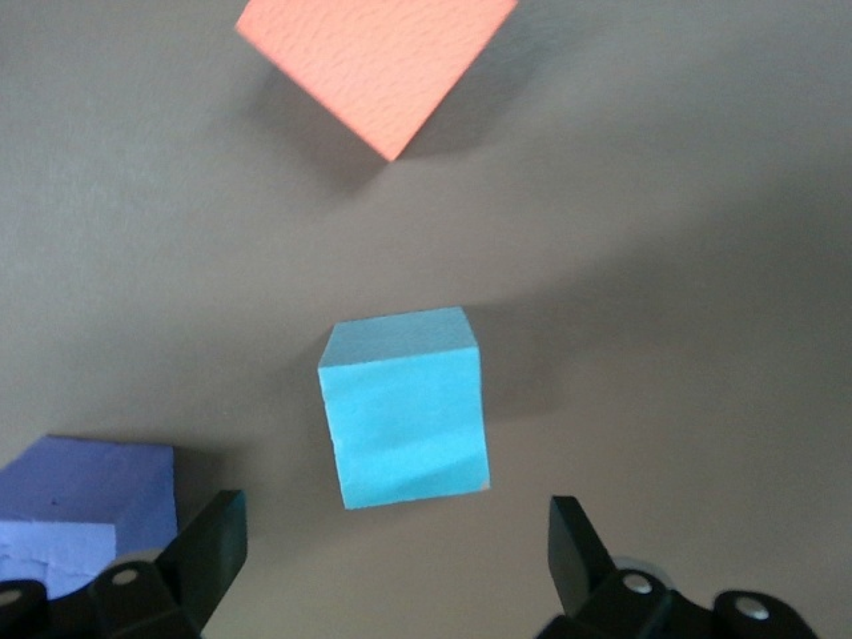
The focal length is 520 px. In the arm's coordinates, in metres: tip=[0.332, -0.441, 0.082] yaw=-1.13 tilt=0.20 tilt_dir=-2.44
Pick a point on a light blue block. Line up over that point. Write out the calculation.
Light blue block: pixel (401, 382)
Spot straight below the gripper: (398, 466)
Offset right in the image ~ 0.002 m
Offset up in the image ~ 0.034 m
Image right, in the arm's axes = (cos(yaw), sin(yaw)) = (cos(-1.13), sin(-1.13)) = (0.427, -0.904)
Image up, in the arm's axes = (-sin(yaw), cos(yaw)) = (0.904, 0.427)
Move = offset right * image right + offset up * image up = 0.002 * (0.427, -0.904) + 0.034 * (0.904, 0.427) = (0.032, 0.013) m
New position = tip + move = (0.332, -0.441) + (0.032, 0.013) = (0.364, -0.428) m
Length of the move = sqrt(0.032**2 + 0.013**2) = 0.035 m
Lined up to begin with (within 0.02 m)? 0.035 >= 0.02, so no
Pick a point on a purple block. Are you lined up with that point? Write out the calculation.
Purple block: pixel (84, 505)
Spot straight below the gripper: (398, 466)
Offset right in the image ~ -0.127 m
Offset up in the image ~ -0.019 m
Image right, in the arm's axes = (cos(yaw), sin(yaw)) = (cos(-1.13), sin(-1.13)) = (0.427, -0.904)
Image up, in the arm's axes = (-sin(yaw), cos(yaw)) = (0.904, 0.427)
Move = offset right * image right + offset up * image up = -0.127 * (0.427, -0.904) + (-0.019) * (0.904, 0.427) = (-0.071, 0.107) m
New position = tip + move = (0.332, -0.441) + (-0.071, 0.107) = (0.261, -0.334) m
Length of the move = sqrt((-0.071)**2 + 0.107**2) = 0.128 m
Lined up (within 0.02 m)? 0.128 >= 0.02, so no
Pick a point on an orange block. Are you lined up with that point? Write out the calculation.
Orange block: pixel (380, 60)
Spot straight below the gripper: (398, 466)
Offset right in the image ~ 0.000 m
Offset up in the image ~ 0.138 m
Image right, in the arm's axes = (cos(yaw), sin(yaw)) = (cos(-1.13), sin(-1.13)) = (0.427, -0.904)
Image up, in the arm's axes = (-sin(yaw), cos(yaw)) = (0.904, 0.427)
Move = offset right * image right + offset up * image up = 0.000 * (0.427, -0.904) + 0.138 * (0.904, 0.427) = (0.125, 0.059) m
New position = tip + move = (0.332, -0.441) + (0.125, 0.059) = (0.457, -0.382) m
Length of the move = sqrt(0.125**2 + 0.059**2) = 0.138 m
Lined up (within 0.02 m)? 0.138 >= 0.02, so no
